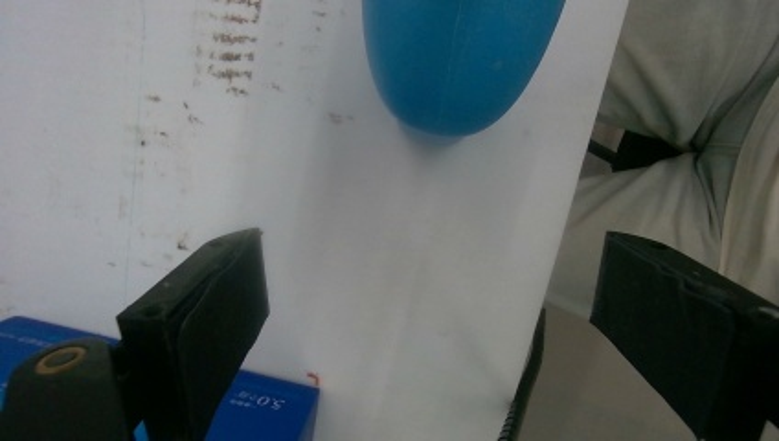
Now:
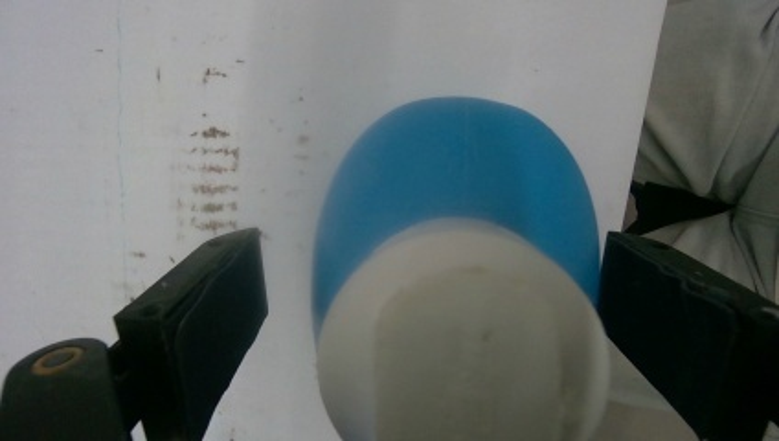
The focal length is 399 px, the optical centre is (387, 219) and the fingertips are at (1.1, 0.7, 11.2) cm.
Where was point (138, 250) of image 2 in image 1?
[154, 94]
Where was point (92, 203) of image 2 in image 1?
[113, 44]
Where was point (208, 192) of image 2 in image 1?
[227, 41]
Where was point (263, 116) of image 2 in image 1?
out of view
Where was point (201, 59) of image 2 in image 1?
out of view
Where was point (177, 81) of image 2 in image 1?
out of view
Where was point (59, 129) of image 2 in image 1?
out of view
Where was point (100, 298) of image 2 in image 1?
[111, 139]
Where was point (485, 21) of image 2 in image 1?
out of view
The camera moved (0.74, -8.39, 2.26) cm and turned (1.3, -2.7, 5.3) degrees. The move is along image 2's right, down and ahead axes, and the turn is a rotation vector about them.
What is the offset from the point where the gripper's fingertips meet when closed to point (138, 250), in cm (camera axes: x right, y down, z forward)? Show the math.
Same point in image 1: (154, 94)
Lens distortion: small
Corrected for the turn = (154, 94) rotated by (-1.3, 2.7, -5.3) degrees = (170, 127)
Shift in y = 127 - 250 = -123 px
Pixels from centre = 127 - 219 = -92 px
Depth = (focal length * move down - pixels from centre * move ahead) / shift = (399 * (-8.39) - (-92) * 2.26) / (-123) = (-3347.61 - (-207.92)) / (-123) = -3139.69 / (-123) = 25.5 cm
Right of the camera ≈ -16.1 cm
Down from the camera ≈ 2.0 cm
Offset = (right, down, depth) - fingertips = (-16.1, 2.0, 25.5) - (1.1, 0.7, 11.2) = (-17.2, 1.3, 14.3) cm
Would closing now pinch that exact spot? no
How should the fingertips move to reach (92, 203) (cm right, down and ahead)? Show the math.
Same point in image 1: (113, 44)
Lens distortion: small
Corrected for the turn = (113, 44) rotated by (-1.3, 2.7, -5.3) degrees = (128, 84)
Shift in y = 84 - 203 = -119 px
Pixels from centre = 84 - 219 = -135 px
Depth = (focal length * move down - pixels from centre * move ahead) / shift = (399 * (-8.39) - (-135) * 2.26) / (-119) = (-3347.61 - (-305.1)) / (-119) = -3042.51 / (-119) = 25.6 cm
Right of the camera ≈ -19.2 cm
Down from the camera ≈ -1.1 cm
Offset = (right, down, depth) - fingertips = (-19.2, -1.1, 25.6) - (1.1, 0.7, 11.2) = (-20.3, -1.8, 14.4) cm
Would closing now pinch that exact spot? no
